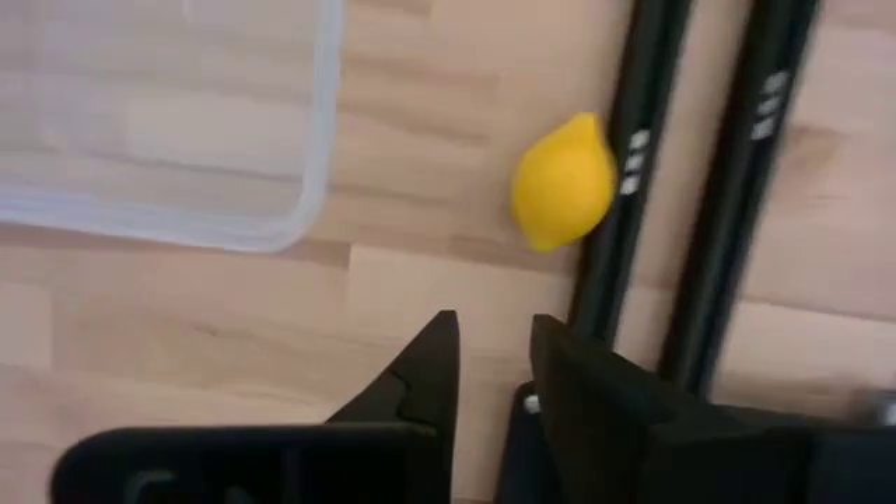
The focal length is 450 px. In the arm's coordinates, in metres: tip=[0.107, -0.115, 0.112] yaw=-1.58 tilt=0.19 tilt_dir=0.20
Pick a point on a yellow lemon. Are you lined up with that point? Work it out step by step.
Yellow lemon: at (563, 182)
Where the gripper would land: (475, 250)
Error right in the picture: about 0.037 m
Error up in the picture: about 0.034 m
Picture right, in the arm's axes = (cos(yaw), sin(yaw)) = (cos(-1.58), sin(-1.58)) = (-0.009, -1.000)
Picture up, in the arm's axes = (-sin(yaw), cos(yaw)) = (1.000, -0.009)
Move = error right * picture right + error up * picture up = 0.037 * (-0.009, -1.000) + 0.034 * (1.000, -0.009) = (0.034, -0.037) m
Goal = tip + move = (0.107, -0.115) + (0.034, -0.037) = (0.141, -0.152) m
Length of the move = sqrt(0.034^2 + (-0.037)^2) = 0.050 m
Lined up (within 0.02 m)? 0.050 >= 0.02, so no
